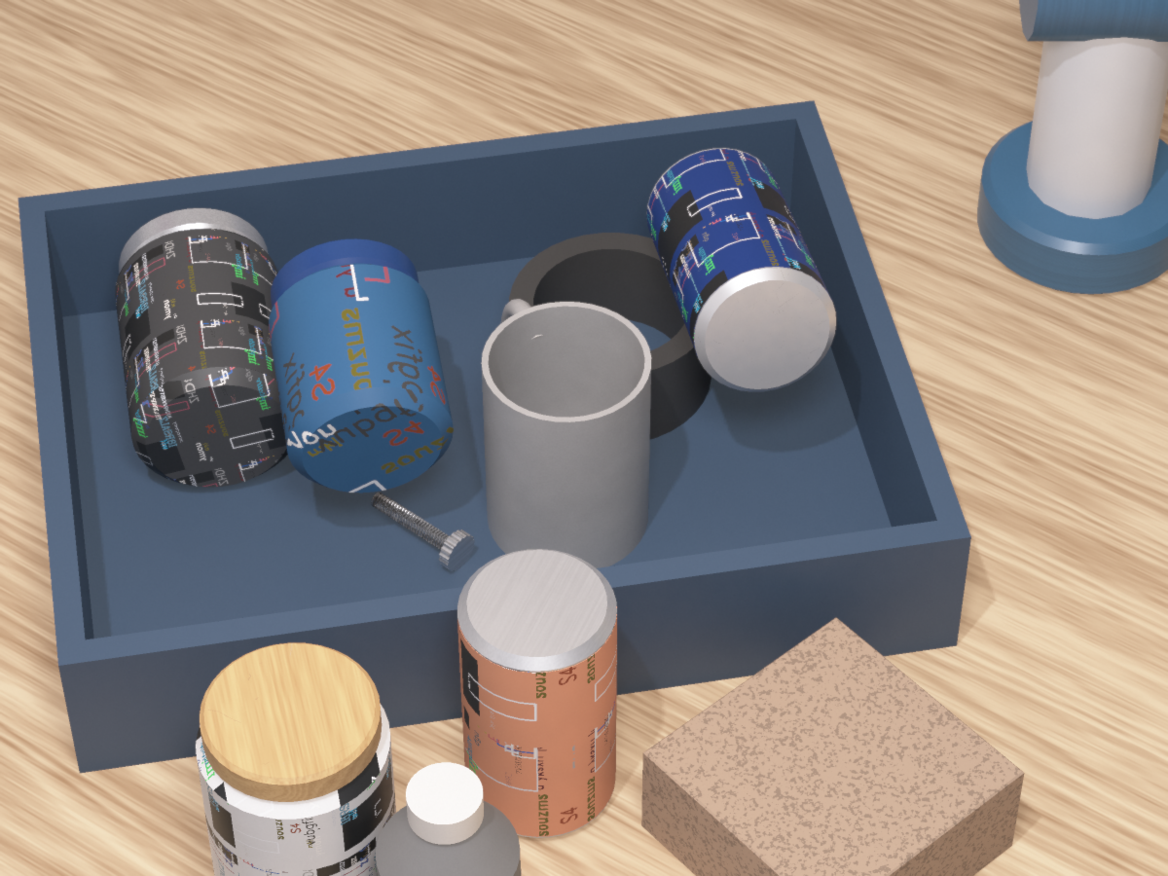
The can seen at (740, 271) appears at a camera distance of 139 cm.
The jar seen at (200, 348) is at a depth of 144 cm.
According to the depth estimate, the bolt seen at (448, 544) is 144 cm from the camera.
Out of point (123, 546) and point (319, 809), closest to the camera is point (319, 809).
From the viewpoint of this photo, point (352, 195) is 154 cm away.
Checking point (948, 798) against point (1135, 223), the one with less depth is point (948, 798).
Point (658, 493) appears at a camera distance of 148 cm.
